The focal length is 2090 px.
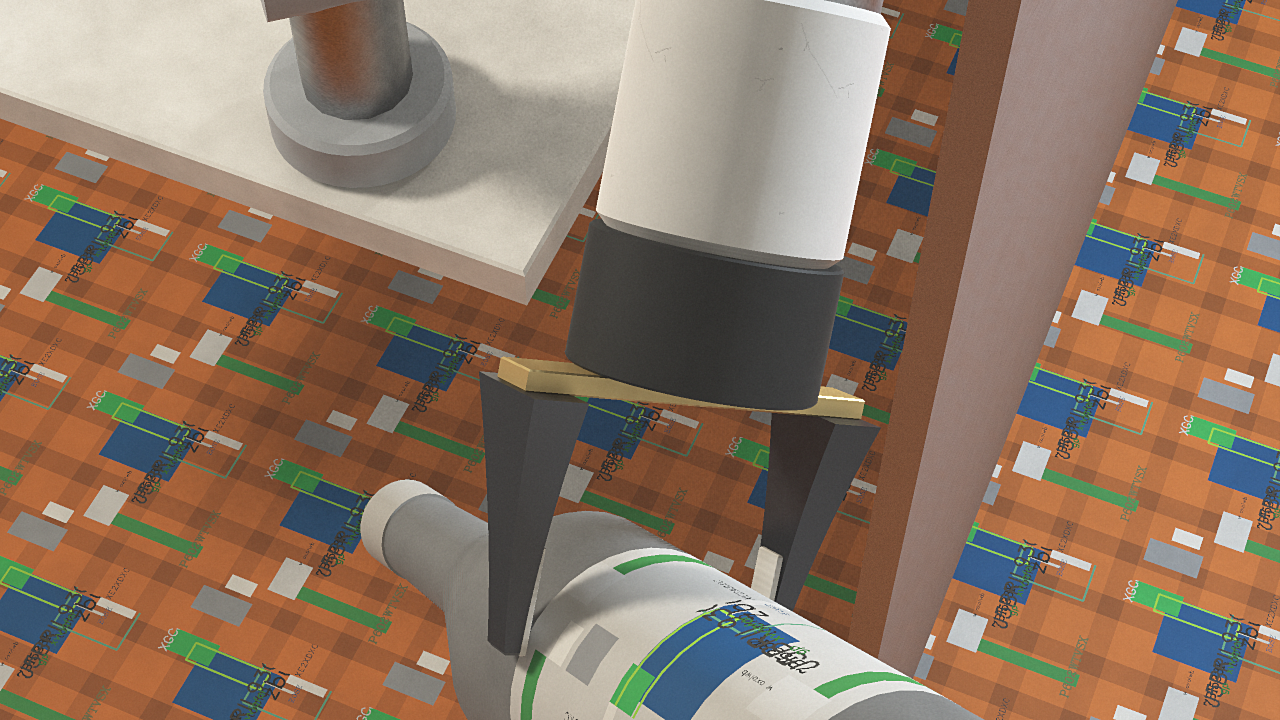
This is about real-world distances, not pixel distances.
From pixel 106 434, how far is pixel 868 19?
144.4 centimetres

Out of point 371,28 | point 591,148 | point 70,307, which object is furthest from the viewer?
point 70,307

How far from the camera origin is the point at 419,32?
3.789 feet

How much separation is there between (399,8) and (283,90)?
9.1 cm

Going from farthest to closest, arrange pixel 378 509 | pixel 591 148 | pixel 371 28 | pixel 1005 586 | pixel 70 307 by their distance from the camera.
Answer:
1. pixel 70 307
2. pixel 1005 586
3. pixel 591 148
4. pixel 371 28
5. pixel 378 509

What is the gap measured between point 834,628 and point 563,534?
120.2 cm

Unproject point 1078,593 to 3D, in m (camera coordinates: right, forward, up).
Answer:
(0.373, 1.776, -0.199)

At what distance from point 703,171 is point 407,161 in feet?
2.042

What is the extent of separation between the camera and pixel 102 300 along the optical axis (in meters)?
1.946

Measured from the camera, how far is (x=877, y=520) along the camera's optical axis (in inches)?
44.67

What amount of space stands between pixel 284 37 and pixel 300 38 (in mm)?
123

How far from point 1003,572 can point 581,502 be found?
0.369 m

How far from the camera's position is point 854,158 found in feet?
1.772

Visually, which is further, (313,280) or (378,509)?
(313,280)

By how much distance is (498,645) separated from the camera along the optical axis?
55.0 cm

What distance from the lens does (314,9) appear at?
1.039m

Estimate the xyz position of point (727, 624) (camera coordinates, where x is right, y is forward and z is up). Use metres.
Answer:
(0.022, 0.517, -0.066)

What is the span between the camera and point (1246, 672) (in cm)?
173.5

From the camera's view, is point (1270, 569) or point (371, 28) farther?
point (1270, 569)

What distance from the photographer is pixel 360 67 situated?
108.6 centimetres

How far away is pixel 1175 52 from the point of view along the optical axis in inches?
83.67

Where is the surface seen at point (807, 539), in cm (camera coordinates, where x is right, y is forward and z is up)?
(4.7, 58.9, -5.1)

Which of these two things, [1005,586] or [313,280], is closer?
[1005,586]
